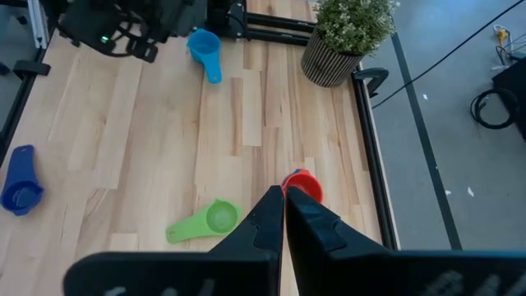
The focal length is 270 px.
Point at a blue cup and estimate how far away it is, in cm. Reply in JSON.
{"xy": [203, 44], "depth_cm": 62.2}
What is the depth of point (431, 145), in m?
1.869
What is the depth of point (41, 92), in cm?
53.0
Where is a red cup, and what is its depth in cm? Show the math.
Pixel: (300, 179)
Opposite edges: (284, 180), (321, 188)
Size in pixels = sqrt((321 - 284)**2 + (188 - 180)**2) = 38 px
True size ~ 7.2 cm
Distance from the camera = focal length * true size / size in pixels = 270 * 7.2 / 38 = 51.2 cm
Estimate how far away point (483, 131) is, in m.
2.033
